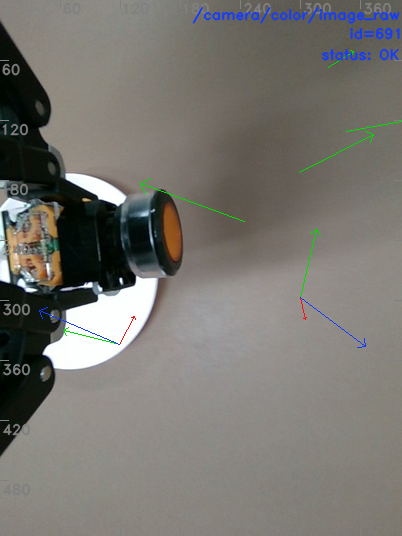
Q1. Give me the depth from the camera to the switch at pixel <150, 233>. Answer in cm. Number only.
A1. 12.1

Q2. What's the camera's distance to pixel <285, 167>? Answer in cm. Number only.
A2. 28.3

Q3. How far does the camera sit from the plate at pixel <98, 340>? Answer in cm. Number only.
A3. 30.5

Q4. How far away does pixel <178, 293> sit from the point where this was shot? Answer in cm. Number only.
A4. 29.9

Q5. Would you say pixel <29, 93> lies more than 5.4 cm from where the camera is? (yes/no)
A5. yes

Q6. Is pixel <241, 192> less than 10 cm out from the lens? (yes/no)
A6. no

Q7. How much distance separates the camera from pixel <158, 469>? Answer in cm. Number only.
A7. 30.1

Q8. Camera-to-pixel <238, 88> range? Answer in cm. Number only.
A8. 29.1

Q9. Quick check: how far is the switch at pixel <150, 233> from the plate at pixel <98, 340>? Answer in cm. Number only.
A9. 21.5

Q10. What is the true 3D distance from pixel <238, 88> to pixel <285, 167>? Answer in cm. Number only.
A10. 8.4

